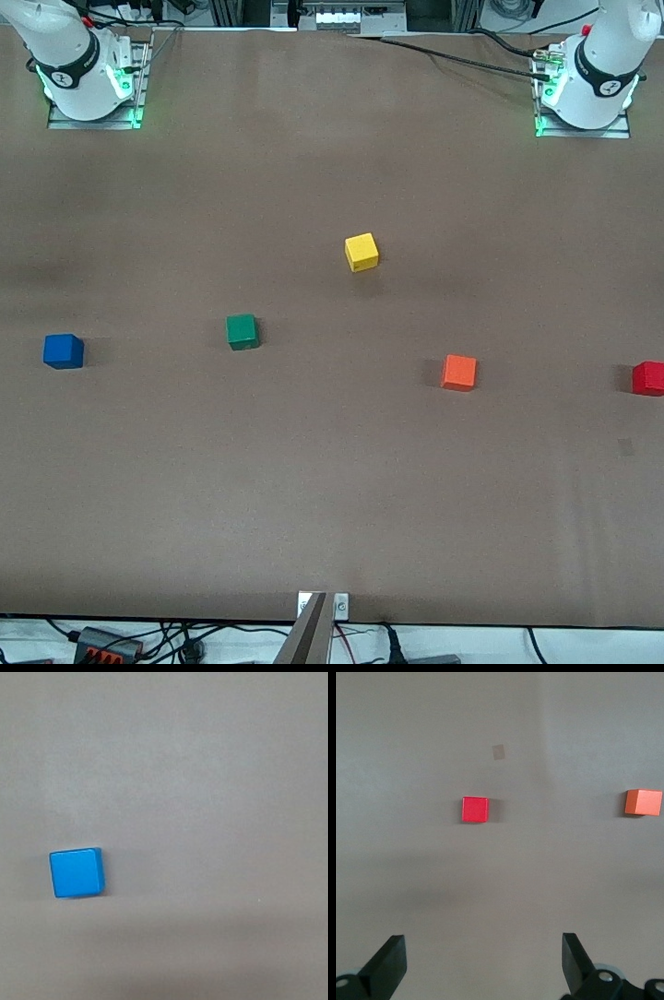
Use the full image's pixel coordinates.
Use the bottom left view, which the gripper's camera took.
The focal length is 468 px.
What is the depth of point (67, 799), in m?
0.539
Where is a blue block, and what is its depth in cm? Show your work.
Position in the image: (77, 872)
Edge pixels: (52, 876), (104, 870)
Span in the image = √((104 - 52)² + (876 - 870)²) = 52 px
Actual span ≈ 5.6 cm
Depth = focal length · actual span / span in the image = 468 · 5.6 / 52 = 50.4 cm
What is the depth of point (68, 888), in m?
0.512
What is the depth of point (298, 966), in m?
0.570
